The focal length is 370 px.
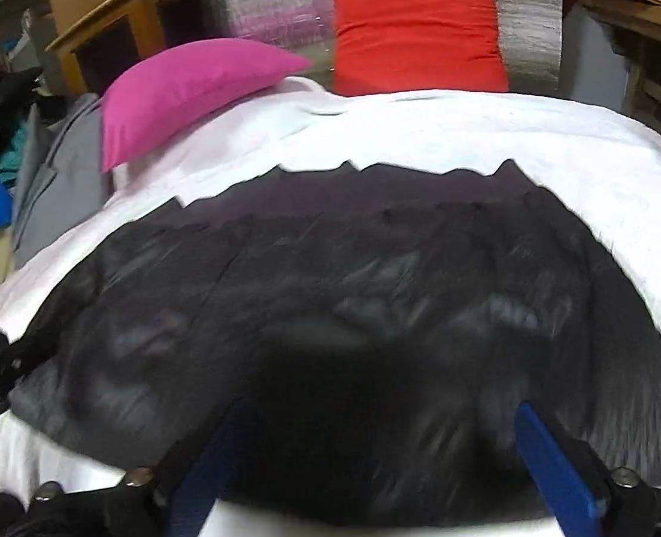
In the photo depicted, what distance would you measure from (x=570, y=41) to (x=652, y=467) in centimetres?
107.6

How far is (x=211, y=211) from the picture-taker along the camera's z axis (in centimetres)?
38.1

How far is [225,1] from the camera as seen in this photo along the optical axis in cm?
84.9

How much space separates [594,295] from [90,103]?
3.275 ft

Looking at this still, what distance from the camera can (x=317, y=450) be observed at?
0.15 meters

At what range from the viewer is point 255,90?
61.4 cm

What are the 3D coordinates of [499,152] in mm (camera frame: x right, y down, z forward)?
(207, -151, 413)

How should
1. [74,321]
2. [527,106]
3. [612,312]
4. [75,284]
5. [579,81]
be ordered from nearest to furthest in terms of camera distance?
[612,312]
[74,321]
[75,284]
[527,106]
[579,81]

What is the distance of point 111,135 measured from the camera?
528 millimetres

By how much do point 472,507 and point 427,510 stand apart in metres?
0.02

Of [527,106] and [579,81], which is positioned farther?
[579,81]

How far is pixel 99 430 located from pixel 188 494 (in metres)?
0.17

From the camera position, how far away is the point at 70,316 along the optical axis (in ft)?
0.95

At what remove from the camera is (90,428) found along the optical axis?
18.7 centimetres

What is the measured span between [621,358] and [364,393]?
5.35 inches

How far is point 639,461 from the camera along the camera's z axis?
108 millimetres

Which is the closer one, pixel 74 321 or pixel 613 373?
pixel 613 373

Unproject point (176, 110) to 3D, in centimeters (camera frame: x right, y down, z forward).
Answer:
(-26.7, -27.0, 54.9)

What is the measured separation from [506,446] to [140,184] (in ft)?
2.38

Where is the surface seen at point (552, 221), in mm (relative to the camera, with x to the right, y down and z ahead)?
(164, -38, 238)

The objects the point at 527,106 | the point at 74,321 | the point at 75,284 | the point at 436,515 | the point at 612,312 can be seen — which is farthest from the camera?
the point at 527,106

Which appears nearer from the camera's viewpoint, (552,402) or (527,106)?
(552,402)

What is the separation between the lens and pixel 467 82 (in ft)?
2.23
